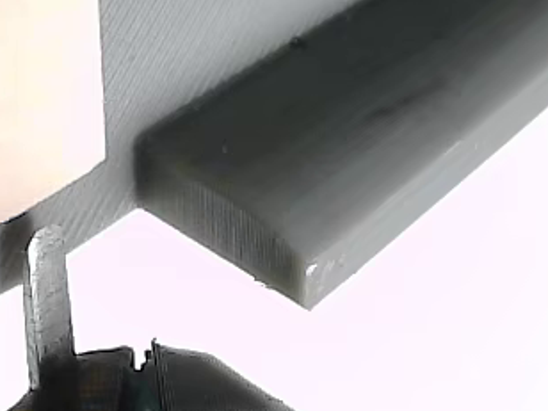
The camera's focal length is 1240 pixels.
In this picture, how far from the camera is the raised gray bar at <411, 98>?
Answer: Estimated at 13 centimetres.
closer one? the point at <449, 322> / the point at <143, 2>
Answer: Closer: the point at <143, 2>
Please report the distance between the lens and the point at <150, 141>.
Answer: The point at <150, 141> sits about 12 centimetres away.
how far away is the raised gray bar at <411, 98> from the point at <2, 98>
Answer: About 5 centimetres apart.
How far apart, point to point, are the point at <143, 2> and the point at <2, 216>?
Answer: About 2 centimetres.
